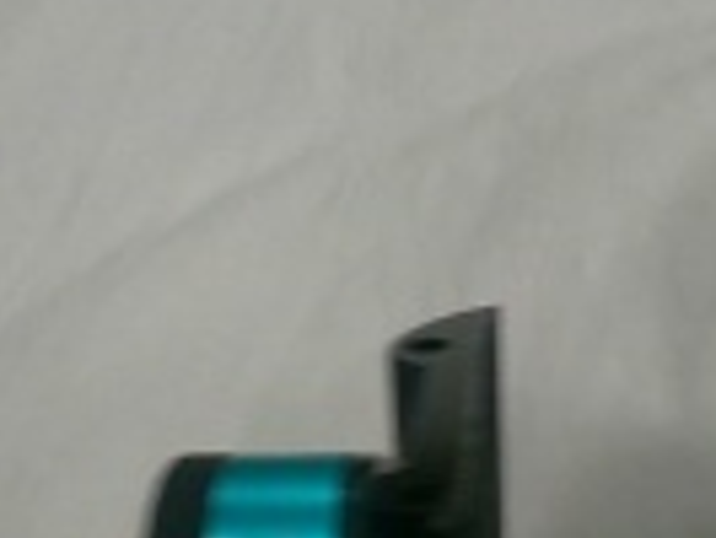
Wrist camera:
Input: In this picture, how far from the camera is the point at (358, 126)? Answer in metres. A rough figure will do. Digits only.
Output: 0.21
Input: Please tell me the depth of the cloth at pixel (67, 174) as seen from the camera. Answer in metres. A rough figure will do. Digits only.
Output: 0.22
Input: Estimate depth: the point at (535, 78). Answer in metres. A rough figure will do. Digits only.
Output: 0.20
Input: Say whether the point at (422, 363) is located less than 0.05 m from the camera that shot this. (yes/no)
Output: no
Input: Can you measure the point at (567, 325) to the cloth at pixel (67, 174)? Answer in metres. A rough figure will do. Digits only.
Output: 0.10
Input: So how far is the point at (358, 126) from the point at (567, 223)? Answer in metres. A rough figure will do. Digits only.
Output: 0.05
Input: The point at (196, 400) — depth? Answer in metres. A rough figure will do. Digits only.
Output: 0.18
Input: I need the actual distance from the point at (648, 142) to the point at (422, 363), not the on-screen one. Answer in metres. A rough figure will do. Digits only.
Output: 0.09
